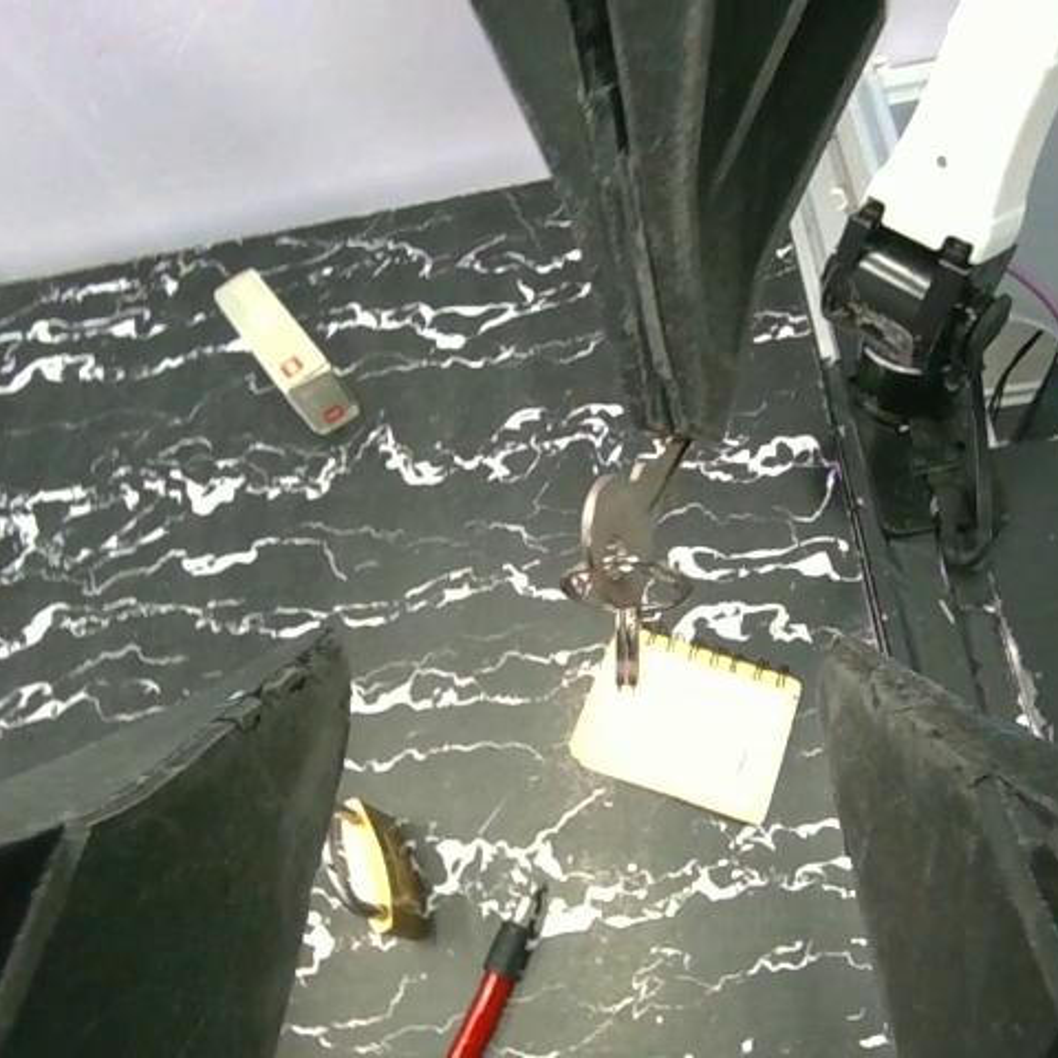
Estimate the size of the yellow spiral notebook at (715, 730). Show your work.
Physical size ≈ 10.9 cm
Edge pixels: (590, 689), (783, 753)
Apparent size = √((783 - 590)² + (753 - 689)²) = 203 px
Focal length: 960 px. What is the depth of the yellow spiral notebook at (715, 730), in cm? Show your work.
Depth = focal length · physical size / apparent size = 960 · 10.9 / 203 = 51.5 cm
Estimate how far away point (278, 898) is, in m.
0.12
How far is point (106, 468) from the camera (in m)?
0.68
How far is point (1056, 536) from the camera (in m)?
0.53
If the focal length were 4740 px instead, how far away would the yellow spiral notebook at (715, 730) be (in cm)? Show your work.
Depth = focal length · physical size / apparent size = 4740 · 10.9 / 203 = 254.5 cm
